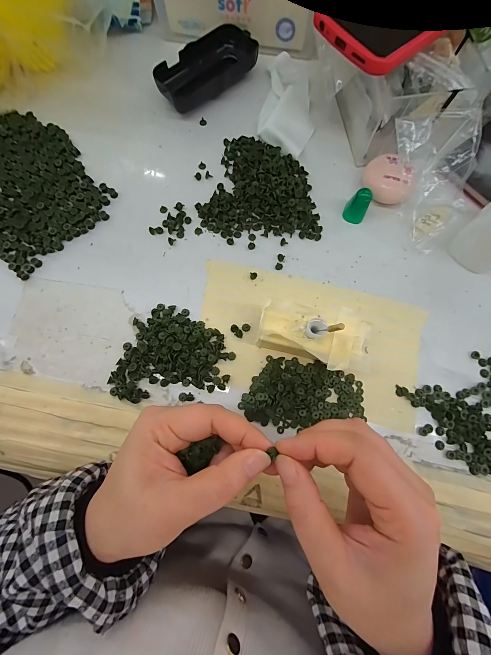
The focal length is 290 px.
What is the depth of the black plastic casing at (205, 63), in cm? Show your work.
Opposite edges: (163, 95), (250, 34)
Real span ≈ 11.2 cm
Apparent span = √((250 - 163)² + (95 - 34)²) = 106 px
Distance = focal length × real span / apparent span = 290 × 11.2 / 106 = 30.6 cm
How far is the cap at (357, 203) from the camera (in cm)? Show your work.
Opposite edges: (365, 187), (349, 223)
Real span ≈ 3.6 cm
Apparent span = √((365 - 349)² + (223 - 187)²) = 39 px
Distance = focal length × real span / apparent span = 290 × 3.6 / 39 = 26.8 cm
